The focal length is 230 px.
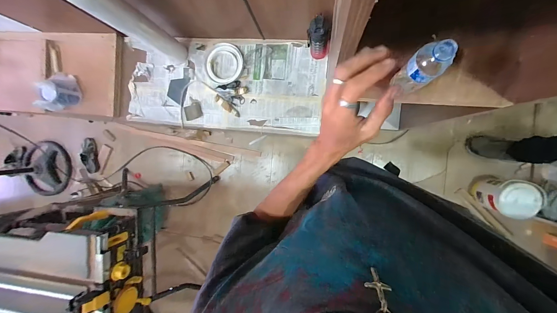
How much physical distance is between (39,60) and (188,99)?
44.84 inches

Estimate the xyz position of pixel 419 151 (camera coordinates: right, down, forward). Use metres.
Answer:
(0.806, -0.030, 1.343)

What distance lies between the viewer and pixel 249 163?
156.1cm

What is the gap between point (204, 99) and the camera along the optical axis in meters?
1.150

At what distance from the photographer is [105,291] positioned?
2.345ft

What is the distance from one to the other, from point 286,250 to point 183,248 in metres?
1.543

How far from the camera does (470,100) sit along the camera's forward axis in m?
0.554

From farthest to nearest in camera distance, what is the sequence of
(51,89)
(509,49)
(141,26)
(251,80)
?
(51,89) > (251,80) > (141,26) > (509,49)

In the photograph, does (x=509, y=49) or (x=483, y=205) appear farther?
(x=483, y=205)

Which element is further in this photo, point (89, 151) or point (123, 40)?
point (89, 151)

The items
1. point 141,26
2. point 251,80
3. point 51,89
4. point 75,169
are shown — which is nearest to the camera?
point 141,26

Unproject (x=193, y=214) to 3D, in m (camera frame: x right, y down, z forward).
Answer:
(-0.571, 0.389, 1.565)

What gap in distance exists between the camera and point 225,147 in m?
1.615

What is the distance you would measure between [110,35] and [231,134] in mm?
820

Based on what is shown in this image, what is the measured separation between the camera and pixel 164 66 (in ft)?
3.903

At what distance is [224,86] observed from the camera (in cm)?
110.9

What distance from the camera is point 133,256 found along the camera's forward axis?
3.300ft

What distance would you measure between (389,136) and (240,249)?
52.07 inches

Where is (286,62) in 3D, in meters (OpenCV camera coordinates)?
(0.036, -0.427, 1.067)

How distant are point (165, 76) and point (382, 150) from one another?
1.274m

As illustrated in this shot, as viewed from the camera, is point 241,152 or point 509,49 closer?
point 509,49

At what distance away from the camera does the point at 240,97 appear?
111.6 centimetres

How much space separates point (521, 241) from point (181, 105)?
1.873 meters
